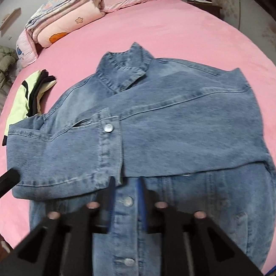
Q1. What distance is there between the spot at pixel (131, 126) and the denim jacket near (147, 131)?
a: 3 cm
b: 7 cm
A1. a: 3 cm

Q2. For my depth test, please say which of the folded green-and-black garment near (26, 95) and the denim jacket near (147, 131) is the farther object.
a: the denim jacket
b: the folded green-and-black garment
A2. b: the folded green-and-black garment

Q3. How far does the camera sit from the spot at pixel (74, 136)?
a: 58 cm
b: 24 cm
c: 90 cm
d: 38 cm
A3. b: 24 cm

Q4. Quick one: how much further out is the spot at pixel (144, 71) than the spot at pixel (200, 113)?
a: 9 cm
b: 14 cm
c: 6 cm
d: 4 cm
A4. c: 6 cm

